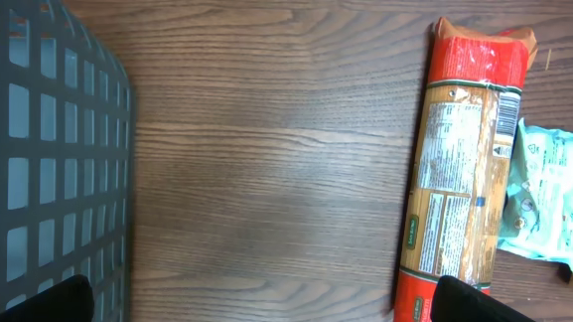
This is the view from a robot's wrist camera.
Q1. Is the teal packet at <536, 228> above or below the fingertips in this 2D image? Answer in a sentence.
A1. In the 2D image, the teal packet at <536, 228> is above the fingertips.

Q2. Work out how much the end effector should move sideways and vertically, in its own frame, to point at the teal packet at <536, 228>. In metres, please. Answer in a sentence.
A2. You'd move 0.256 m to the right and 0.095 m down.

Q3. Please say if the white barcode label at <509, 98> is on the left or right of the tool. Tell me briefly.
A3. Hmm, right.

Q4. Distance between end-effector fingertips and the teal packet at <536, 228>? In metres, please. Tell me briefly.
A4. Something like 0.323 m.

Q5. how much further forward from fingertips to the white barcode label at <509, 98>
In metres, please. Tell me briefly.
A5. Looks like 0.220 m.

